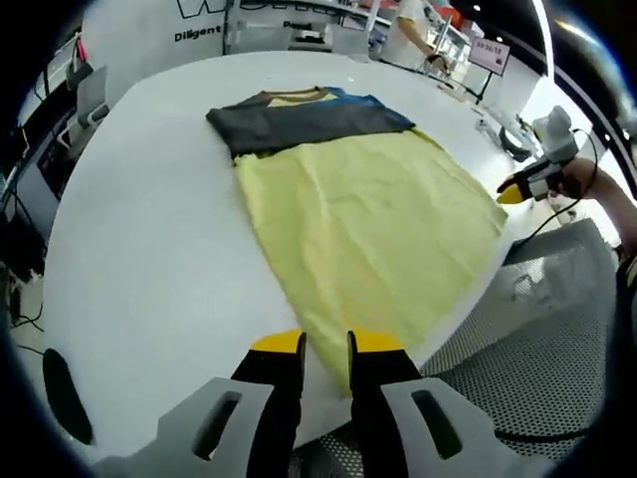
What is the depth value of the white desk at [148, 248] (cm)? 13.7 cm.
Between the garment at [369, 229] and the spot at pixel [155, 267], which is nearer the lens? The spot at pixel [155, 267] is the nearer one.
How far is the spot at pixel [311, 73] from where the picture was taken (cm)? I'd estimate 46.9 cm.
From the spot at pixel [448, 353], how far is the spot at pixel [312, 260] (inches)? Just about 5.7 in.
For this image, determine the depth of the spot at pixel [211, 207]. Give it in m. Somewhere near 0.171 m.
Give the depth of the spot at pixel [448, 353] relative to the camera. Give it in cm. Close to 13.9 cm.
